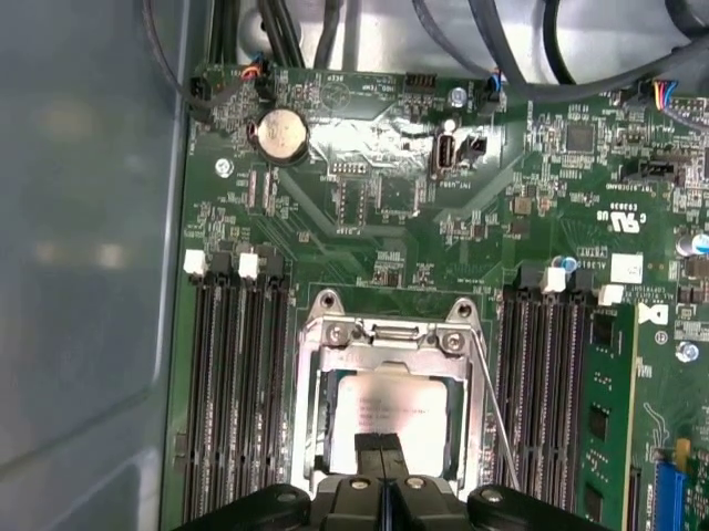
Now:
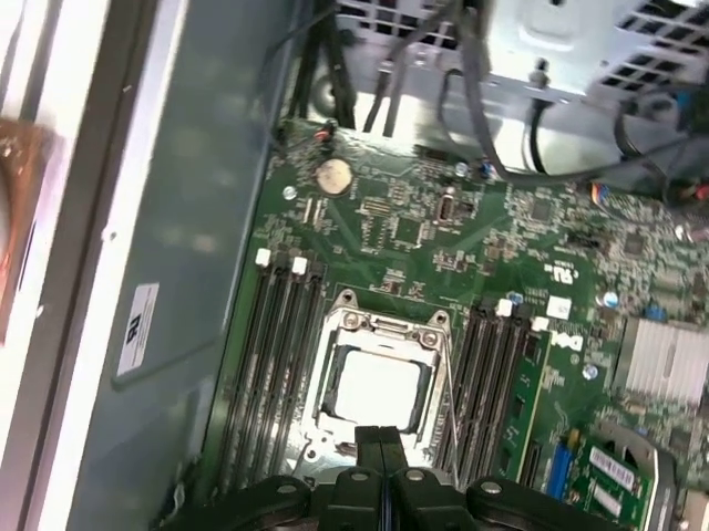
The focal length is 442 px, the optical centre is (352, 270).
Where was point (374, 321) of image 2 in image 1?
[371, 328]
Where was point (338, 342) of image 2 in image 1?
[324, 367]
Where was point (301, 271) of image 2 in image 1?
[253, 273]
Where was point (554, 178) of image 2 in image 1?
[594, 86]
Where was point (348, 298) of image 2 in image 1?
[329, 301]
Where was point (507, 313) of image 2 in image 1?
[561, 287]
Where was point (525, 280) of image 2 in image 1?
[573, 237]
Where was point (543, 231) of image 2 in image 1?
[586, 166]
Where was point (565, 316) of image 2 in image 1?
[638, 280]
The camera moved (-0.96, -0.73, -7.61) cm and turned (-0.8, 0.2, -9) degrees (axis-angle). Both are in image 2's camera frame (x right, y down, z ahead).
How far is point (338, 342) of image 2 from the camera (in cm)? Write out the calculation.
In image 1: (324, 367)
Lens distortion: small
Corrected for the turn = (324, 367) rotated by (0.8, -0.2, 9) degrees = (308, 355)
Shift in x = 308 - 338 = -30 px
Pixels from centre = 308 - 352 = -44 px
Depth = (focal length × move right - pixels from centre × move ahead) / shift = (442 × (-0.96) - (-44) × (-7.61)) / (-30) = (-424.32 - 334.84) / (-30) = -759.16 / (-30) = 25.3 cm
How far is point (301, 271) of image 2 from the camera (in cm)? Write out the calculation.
In image 1: (253, 273)
Lens distortion: small
Corrected for the turn = (253, 273) rotated by (0.8, -0.2, 9) degrees = (253, 251)
Shift in x = 253 - 301 = -48 px
Pixels from centre = 253 - 352 = -99 px
Depth = (focal length × move right - pixels from centre × move ahead) / shift = (442 × (-0.96) - (-99) × (-7.61)) / (-48) = (-424.32 - 753.39) / (-48) = -1177.71 / (-48) = 24.5 cm
